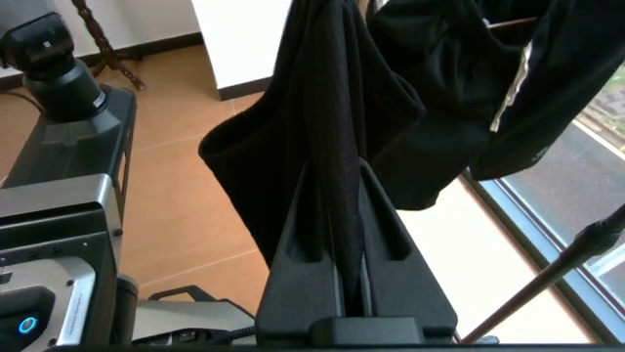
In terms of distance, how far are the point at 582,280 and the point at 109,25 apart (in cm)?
279.3

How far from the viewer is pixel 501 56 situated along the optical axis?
1.392ft

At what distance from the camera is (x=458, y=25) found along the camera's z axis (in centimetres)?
40.2

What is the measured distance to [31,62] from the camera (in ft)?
1.32

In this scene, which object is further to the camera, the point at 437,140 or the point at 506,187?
the point at 506,187

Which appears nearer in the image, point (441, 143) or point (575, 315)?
point (441, 143)

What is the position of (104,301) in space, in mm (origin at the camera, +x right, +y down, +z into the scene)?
(-247, 150, 375)

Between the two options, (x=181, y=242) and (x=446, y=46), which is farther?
(x=181, y=242)

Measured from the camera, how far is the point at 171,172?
1531 millimetres

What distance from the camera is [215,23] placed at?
1645mm

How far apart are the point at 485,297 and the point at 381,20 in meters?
1.06

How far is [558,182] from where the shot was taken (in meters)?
1.16

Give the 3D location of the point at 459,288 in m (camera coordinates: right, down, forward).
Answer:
(0.535, 0.399, 1.118)

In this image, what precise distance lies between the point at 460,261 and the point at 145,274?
1.20 m

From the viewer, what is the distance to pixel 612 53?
1.412ft

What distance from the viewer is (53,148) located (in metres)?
0.46

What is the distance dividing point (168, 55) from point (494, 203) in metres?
2.26

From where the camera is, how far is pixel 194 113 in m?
1.80

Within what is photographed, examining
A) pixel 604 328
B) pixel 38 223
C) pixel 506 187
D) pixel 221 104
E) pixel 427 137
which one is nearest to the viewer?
pixel 38 223

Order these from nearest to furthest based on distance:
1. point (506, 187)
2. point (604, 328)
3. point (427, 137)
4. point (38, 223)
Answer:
point (38, 223), point (427, 137), point (604, 328), point (506, 187)

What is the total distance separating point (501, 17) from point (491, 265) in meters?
0.98

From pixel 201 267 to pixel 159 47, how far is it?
1749 millimetres

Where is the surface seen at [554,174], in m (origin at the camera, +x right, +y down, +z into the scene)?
(0.919, -0.010, 1.169)
